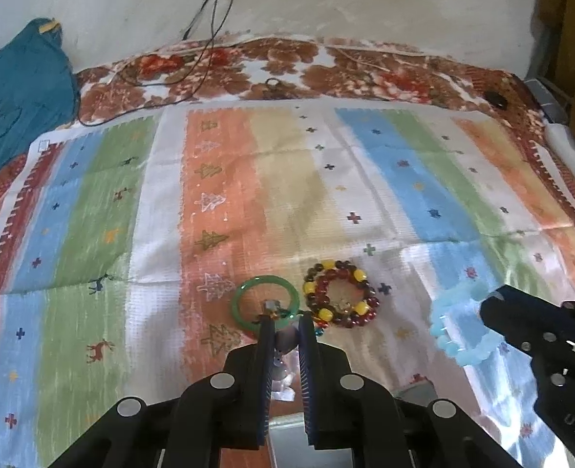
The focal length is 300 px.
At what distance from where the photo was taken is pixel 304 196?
0.418 metres

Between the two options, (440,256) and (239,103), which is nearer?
(440,256)

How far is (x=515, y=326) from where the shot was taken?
0.365 ft

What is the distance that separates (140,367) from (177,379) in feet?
0.132

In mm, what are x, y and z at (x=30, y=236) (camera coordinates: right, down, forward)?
(-400, -4, 341)

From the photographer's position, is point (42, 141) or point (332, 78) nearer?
point (42, 141)

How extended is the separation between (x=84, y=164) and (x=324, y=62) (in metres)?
0.638

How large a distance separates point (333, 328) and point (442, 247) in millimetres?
195

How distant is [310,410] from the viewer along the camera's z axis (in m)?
0.067

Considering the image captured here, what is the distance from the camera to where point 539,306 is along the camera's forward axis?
11.2 cm

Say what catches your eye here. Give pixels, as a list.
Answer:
- green jade bangle (243, 301)
- red-and-yellow beaded bracelet (342, 294)

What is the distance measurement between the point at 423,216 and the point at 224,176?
30.0 cm

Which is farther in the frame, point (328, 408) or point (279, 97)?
point (279, 97)

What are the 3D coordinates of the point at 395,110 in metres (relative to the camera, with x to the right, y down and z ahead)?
(0.257, -0.297, 0.644)

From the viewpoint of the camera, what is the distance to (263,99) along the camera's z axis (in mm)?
623

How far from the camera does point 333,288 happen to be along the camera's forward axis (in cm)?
32.8

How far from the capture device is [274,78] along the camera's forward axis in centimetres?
67.4

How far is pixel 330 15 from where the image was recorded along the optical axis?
2.379 ft
